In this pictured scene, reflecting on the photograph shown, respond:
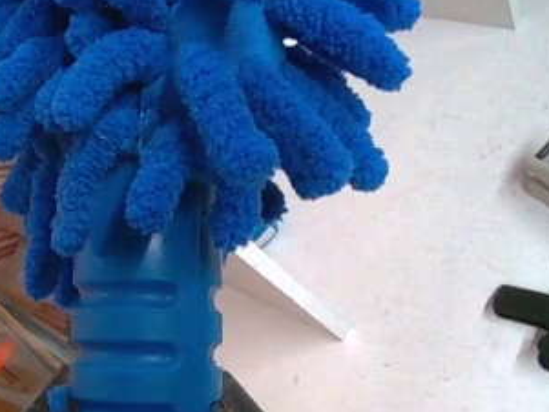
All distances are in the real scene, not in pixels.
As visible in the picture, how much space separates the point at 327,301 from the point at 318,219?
2.56 inches

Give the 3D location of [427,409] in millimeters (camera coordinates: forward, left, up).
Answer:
(448, -93, -125)

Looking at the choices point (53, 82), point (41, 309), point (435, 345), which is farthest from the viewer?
point (41, 309)

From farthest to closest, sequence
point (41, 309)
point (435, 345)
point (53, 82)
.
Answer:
point (41, 309) → point (435, 345) → point (53, 82)

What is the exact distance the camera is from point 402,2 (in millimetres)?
117

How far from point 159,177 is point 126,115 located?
0.035 ft

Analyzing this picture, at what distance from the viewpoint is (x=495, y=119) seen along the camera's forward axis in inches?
20.37

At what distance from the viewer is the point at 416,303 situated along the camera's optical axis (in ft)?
1.579

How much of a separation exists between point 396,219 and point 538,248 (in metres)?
0.092

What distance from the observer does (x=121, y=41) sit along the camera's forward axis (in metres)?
0.101

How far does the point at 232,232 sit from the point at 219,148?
1.9 centimetres

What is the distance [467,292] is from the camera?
0.472 meters

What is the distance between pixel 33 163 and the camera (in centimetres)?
11.9

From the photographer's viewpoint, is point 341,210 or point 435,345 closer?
point 435,345

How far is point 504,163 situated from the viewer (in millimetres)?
501

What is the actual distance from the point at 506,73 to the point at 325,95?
1.465ft

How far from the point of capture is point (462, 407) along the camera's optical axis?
44.1 centimetres

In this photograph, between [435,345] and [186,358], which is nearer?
[186,358]

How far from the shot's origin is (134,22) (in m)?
0.103

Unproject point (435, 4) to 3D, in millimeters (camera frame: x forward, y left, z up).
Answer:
(558, -111, 142)

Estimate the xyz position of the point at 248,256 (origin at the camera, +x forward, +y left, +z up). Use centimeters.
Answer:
(37.1, 1.4, -2.6)

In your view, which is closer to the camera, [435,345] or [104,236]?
[104,236]
